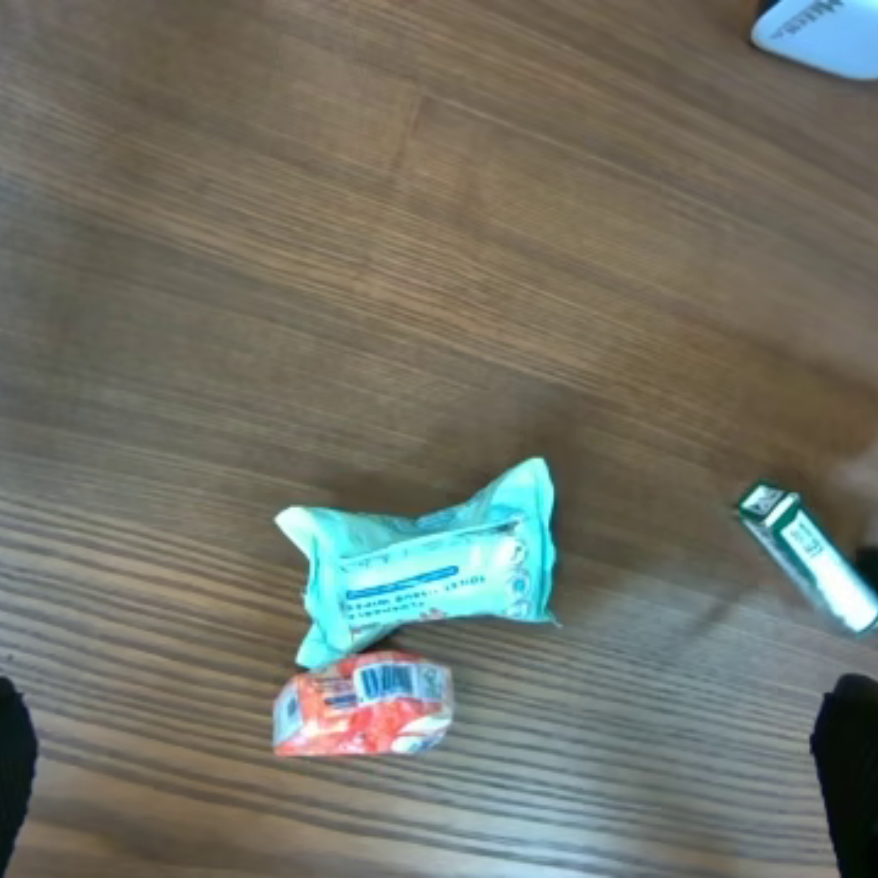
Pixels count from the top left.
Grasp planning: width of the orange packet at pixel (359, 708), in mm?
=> It measures about 39 mm.
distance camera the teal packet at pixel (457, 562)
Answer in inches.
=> 13.2 in from the camera.
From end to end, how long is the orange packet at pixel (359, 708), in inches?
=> It measures roughly 2.9 in.
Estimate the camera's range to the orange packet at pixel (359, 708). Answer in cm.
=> About 32.8 cm.
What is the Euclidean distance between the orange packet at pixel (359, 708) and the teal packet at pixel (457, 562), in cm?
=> Best guess: 7.3 cm.
